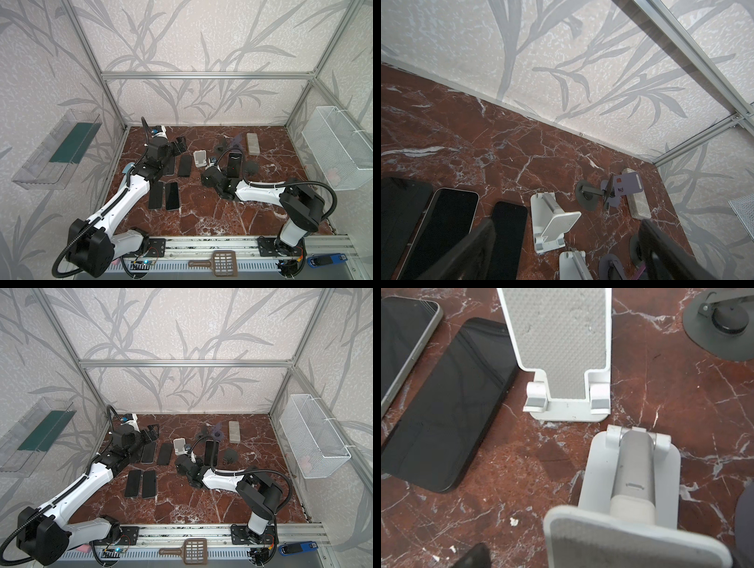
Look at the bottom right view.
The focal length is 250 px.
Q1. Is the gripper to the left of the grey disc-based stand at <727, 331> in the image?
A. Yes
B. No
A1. A.

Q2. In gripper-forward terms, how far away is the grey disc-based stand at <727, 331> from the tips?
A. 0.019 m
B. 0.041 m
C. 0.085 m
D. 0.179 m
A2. D.

